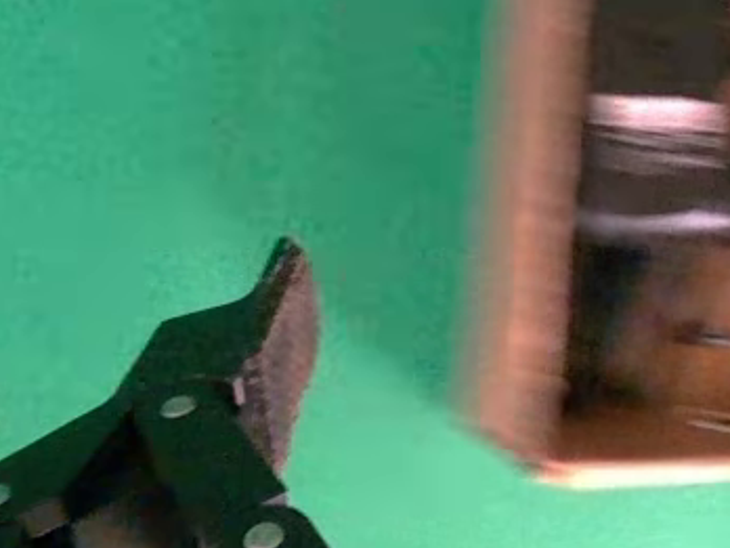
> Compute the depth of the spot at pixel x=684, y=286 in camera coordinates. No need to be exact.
Around 29 centimetres.
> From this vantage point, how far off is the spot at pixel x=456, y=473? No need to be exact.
Around 30 centimetres.
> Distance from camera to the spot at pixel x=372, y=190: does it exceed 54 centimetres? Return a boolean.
False
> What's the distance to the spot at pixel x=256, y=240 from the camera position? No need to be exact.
Around 26 centimetres.
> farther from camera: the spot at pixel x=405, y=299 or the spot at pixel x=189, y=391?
The spot at pixel x=405, y=299.
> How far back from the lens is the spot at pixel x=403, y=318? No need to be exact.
Around 28 centimetres.
